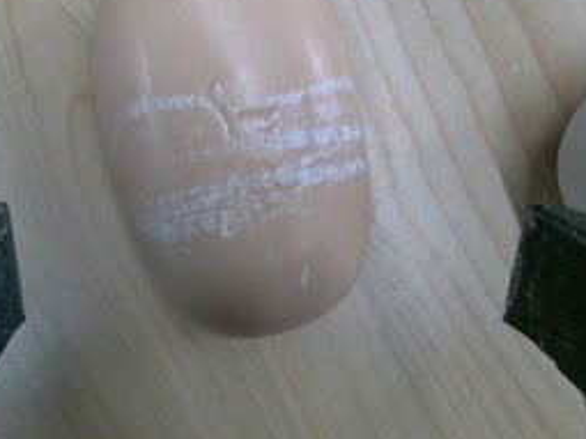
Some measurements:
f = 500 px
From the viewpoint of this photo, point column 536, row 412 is 0.165 m away.
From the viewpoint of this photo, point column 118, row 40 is 0.101 m away.
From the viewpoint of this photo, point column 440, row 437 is 0.160 m away.
